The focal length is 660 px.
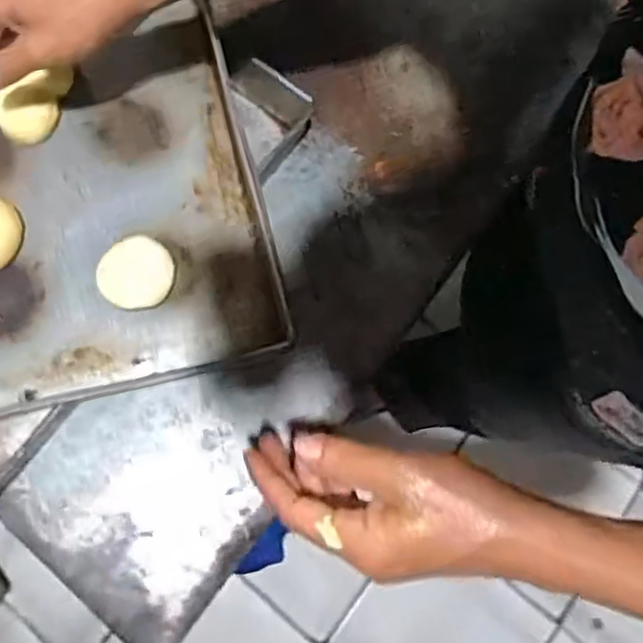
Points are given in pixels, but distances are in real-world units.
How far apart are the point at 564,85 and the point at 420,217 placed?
201mm

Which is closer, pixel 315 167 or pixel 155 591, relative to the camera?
pixel 155 591

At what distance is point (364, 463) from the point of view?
1.291ft

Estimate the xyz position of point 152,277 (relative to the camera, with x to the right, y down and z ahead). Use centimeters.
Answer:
(-14.0, -3.8, 51.8)

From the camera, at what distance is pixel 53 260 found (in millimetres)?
523

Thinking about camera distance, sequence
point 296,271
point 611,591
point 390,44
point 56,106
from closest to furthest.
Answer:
point 611,591 < point 56,106 < point 296,271 < point 390,44

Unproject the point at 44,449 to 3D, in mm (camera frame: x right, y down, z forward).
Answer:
(-236, 105, 542)

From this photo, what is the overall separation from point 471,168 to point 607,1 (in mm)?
270

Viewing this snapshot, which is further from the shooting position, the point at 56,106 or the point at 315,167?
the point at 315,167

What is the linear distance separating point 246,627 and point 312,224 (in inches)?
37.09

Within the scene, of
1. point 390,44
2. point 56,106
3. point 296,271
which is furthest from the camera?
point 390,44

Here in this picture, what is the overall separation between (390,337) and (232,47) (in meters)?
0.330

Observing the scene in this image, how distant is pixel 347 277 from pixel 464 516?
28.5 centimetres

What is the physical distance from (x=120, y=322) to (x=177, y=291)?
53 millimetres

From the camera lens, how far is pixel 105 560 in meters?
0.542

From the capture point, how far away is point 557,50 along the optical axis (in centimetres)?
68.8

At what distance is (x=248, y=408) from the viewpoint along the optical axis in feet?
1.910

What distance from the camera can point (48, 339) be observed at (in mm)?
508

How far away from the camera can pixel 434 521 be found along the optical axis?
1.227ft

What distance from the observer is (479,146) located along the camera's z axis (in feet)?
2.131

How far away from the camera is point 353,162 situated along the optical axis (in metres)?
0.639

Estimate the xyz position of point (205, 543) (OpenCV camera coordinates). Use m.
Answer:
(-0.100, 0.177, 0.558)

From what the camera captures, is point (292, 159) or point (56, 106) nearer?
point (56, 106)
